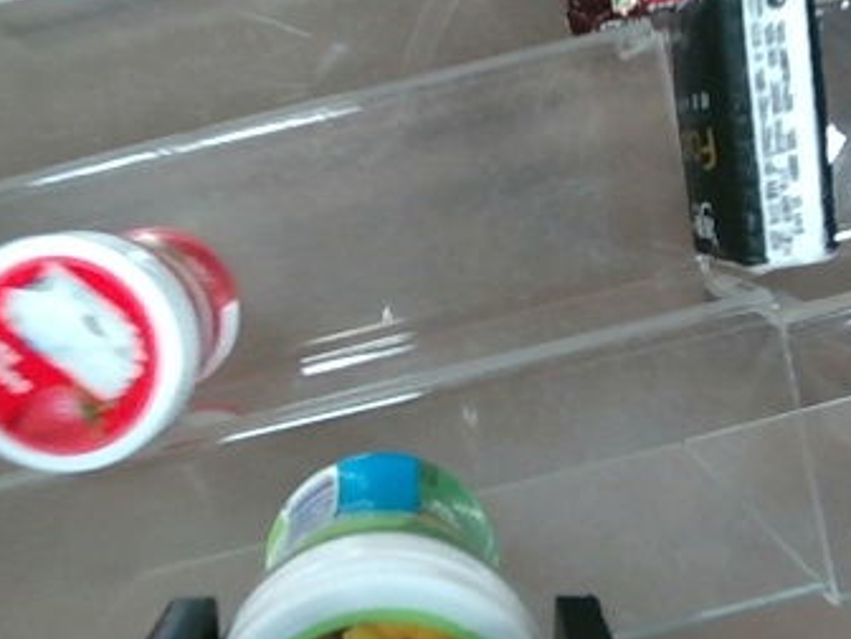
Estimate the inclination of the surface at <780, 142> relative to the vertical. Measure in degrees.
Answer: 88°
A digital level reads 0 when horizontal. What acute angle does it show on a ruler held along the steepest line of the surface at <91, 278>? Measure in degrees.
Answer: 6°
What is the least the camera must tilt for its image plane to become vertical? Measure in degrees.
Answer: 83°
